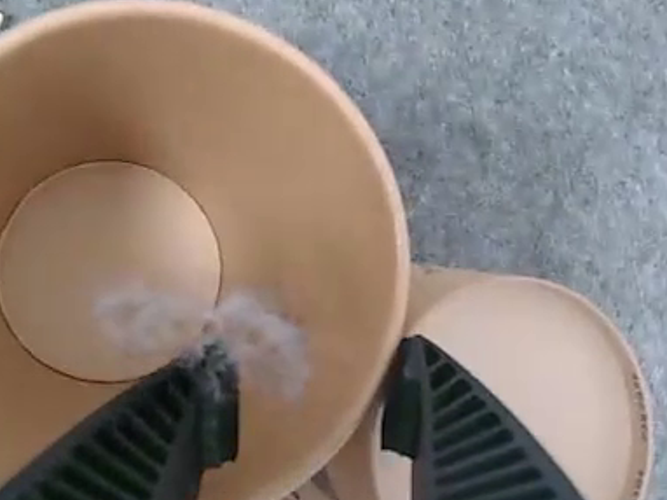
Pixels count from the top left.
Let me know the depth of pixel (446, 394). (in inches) ~4.6 in
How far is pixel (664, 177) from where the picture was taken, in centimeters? ~24.1 cm
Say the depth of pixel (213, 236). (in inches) ~7.4 in
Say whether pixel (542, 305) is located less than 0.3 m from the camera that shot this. Yes
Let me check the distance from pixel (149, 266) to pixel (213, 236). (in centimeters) ~1.7 cm
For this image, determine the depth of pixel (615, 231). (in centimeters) ~23.4 cm
